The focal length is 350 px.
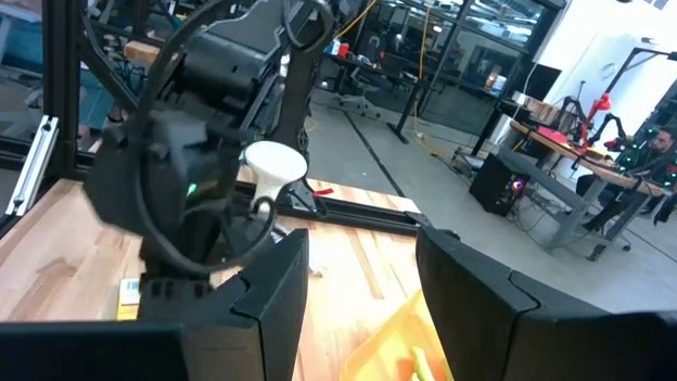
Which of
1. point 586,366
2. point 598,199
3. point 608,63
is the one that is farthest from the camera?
point 608,63

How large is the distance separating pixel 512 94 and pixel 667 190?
153.0 cm

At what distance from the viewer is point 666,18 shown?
13.045 feet

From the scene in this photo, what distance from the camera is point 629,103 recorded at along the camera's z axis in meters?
3.501

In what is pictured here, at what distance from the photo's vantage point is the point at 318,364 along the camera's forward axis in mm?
444

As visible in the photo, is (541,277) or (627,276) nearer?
(541,277)

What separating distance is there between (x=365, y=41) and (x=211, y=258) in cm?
471.4

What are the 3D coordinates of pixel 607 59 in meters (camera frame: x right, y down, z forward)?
(3.358, -1.642, 4.392)

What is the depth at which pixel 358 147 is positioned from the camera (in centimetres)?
389.7

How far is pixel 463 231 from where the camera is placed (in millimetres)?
2941

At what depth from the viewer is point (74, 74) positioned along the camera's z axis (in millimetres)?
507

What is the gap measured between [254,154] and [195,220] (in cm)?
27.8

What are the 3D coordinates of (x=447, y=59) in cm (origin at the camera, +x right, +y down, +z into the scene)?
(152.5, -183.9, 493.5)

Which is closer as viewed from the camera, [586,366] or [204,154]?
[586,366]

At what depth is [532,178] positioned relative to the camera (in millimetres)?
3356

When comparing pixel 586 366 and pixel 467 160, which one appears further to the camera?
pixel 467 160

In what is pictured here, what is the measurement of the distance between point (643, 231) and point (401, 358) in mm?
4907

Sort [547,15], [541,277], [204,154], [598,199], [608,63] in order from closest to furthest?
1. [204,154]
2. [541,277]
3. [598,199]
4. [608,63]
5. [547,15]

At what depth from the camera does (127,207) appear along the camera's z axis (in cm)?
20.8

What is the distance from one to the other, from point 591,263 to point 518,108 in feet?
5.243

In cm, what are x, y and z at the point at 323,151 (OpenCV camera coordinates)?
(-14.3, -38.2, 345.5)

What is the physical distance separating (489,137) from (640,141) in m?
1.881

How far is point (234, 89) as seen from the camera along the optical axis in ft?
0.800
